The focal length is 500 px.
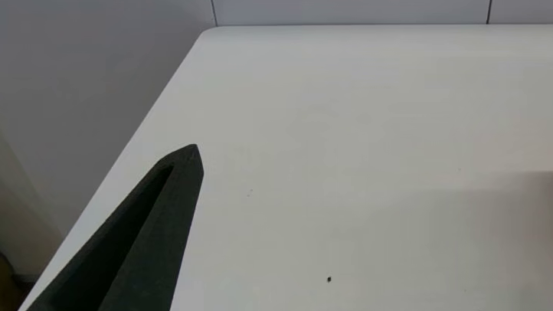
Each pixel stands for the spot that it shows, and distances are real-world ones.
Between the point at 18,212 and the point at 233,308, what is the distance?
960 mm

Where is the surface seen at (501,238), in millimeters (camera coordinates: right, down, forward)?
(179, 66, 367)

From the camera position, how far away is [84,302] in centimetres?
8.7

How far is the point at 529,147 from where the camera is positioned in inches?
17.87

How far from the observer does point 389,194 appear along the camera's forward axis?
425 millimetres

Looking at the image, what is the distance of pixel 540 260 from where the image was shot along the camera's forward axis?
13.55 inches

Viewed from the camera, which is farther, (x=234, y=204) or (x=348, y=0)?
(x=348, y=0)

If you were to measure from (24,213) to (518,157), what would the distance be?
105.3cm

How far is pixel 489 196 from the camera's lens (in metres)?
0.406

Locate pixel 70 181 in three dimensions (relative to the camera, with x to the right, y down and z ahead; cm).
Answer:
(-37.9, 5.0, 100.0)

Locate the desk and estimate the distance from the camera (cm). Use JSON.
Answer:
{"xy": [359, 204], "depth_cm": 41.9}

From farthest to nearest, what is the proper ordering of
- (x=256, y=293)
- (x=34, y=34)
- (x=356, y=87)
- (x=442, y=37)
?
(x=34, y=34) > (x=442, y=37) > (x=356, y=87) > (x=256, y=293)

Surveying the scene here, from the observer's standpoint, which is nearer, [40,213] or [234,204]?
[234,204]

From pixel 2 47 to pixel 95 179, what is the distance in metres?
0.272

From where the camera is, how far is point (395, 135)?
492 millimetres

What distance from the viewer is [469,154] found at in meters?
0.456

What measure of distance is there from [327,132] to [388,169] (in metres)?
0.086

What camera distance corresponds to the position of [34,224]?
1.176 m
